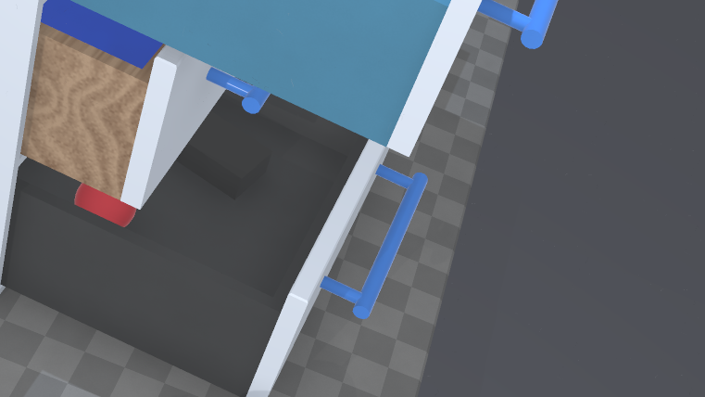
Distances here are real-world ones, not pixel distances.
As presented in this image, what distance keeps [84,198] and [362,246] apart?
0.21 meters

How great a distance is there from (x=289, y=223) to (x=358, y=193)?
0.12 m

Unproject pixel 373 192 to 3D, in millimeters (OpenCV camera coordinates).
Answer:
(16, -5, 911)

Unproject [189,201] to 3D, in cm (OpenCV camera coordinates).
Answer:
(-11.3, 0.2, 83.4)

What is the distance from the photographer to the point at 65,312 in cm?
74.0

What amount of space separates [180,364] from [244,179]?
157 millimetres

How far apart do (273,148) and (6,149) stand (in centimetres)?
27.8

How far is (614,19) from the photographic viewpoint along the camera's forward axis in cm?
283.9

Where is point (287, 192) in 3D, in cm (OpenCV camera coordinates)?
(-4.7, -0.4, 87.0)

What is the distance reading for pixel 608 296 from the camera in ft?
7.11

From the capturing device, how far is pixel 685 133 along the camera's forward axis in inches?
102.33

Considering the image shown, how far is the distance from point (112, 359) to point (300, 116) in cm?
25.7

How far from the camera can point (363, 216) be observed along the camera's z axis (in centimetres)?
89.0

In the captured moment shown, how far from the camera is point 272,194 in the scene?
864 mm

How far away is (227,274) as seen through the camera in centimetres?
79.9

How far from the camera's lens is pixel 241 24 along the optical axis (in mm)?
566

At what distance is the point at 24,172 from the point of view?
2.649 ft
